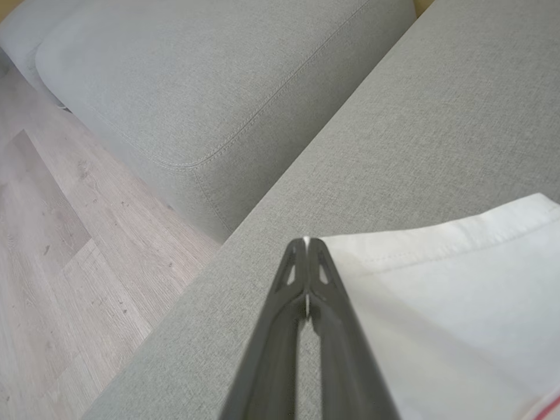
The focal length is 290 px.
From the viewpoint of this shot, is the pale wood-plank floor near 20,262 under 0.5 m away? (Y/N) N
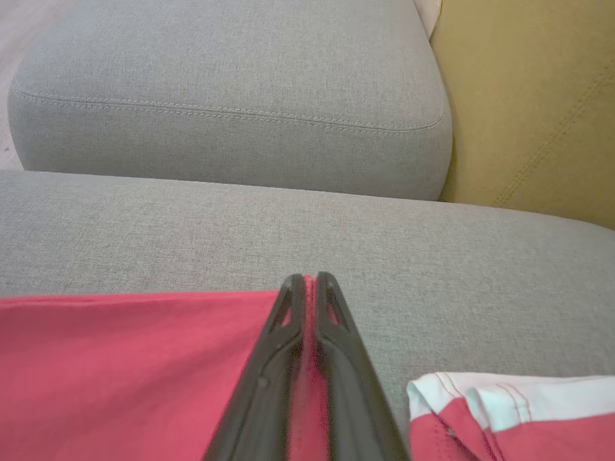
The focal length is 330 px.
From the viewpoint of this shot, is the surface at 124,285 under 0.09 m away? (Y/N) N
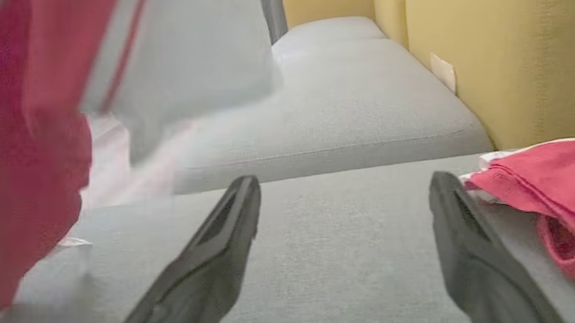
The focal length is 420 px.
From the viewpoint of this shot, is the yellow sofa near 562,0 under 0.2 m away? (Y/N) N
